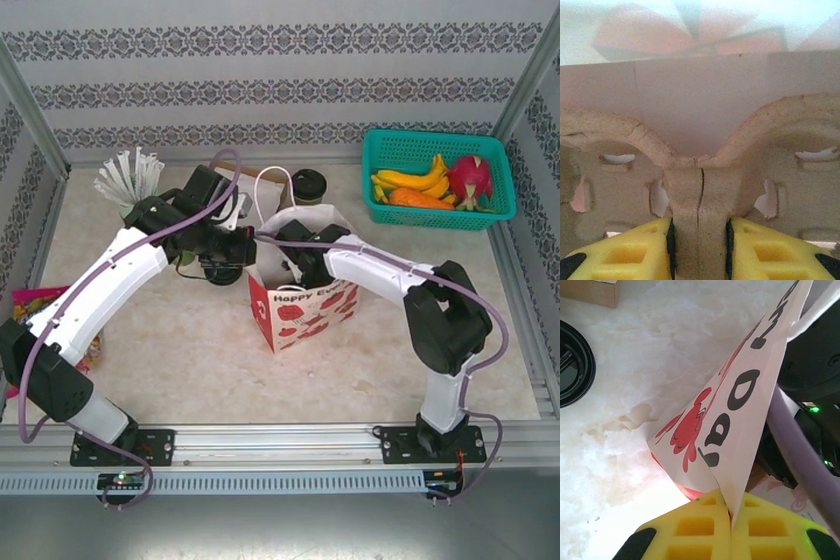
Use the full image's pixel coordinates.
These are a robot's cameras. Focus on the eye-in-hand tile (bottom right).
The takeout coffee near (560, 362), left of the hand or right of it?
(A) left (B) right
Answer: A
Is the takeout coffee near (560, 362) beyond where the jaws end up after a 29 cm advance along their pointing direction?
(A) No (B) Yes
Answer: A
